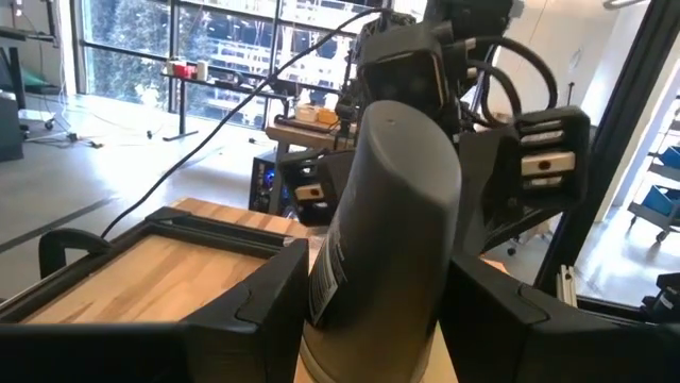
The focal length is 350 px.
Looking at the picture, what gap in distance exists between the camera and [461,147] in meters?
0.184

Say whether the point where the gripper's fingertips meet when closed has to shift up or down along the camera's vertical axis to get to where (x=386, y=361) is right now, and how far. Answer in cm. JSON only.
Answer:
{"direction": "down", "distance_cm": 2.3}

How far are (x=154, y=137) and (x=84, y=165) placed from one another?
1185mm

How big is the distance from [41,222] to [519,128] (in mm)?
2831

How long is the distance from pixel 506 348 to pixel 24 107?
16.972ft

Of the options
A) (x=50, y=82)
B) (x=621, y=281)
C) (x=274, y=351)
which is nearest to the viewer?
(x=274, y=351)

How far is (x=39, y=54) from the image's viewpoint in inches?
158.92

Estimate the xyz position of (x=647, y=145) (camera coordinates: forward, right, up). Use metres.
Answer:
(3.822, 3.431, 0.557)

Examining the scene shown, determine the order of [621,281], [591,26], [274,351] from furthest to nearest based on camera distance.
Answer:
[591,26] > [621,281] > [274,351]

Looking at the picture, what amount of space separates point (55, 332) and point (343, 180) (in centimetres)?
17.6

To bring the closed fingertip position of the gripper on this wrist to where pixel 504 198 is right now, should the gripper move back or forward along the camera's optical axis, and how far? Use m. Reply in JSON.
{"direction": "forward", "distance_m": 0.083}

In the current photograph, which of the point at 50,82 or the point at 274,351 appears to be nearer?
the point at 274,351

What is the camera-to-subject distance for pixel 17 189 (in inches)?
98.22

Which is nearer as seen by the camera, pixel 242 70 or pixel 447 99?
pixel 447 99

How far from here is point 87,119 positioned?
424.8 cm

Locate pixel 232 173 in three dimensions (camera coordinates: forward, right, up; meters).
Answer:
(3.538, -1.131, 0.215)

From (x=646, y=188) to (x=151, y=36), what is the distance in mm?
6270

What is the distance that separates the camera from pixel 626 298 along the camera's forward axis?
2503 mm

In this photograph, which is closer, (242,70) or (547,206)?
(547,206)

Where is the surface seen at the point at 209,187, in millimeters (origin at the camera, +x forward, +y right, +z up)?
(3100, -1194, 64)

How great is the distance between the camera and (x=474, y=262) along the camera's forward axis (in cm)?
8.8

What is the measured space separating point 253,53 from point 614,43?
4.141 m

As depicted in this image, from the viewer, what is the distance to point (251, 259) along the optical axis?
62.5 cm

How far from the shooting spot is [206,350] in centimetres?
3.9

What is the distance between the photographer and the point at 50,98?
4406 millimetres

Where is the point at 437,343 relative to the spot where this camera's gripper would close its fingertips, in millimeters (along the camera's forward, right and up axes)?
(392, 129, -198)

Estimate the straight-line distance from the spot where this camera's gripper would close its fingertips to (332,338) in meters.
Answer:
0.030
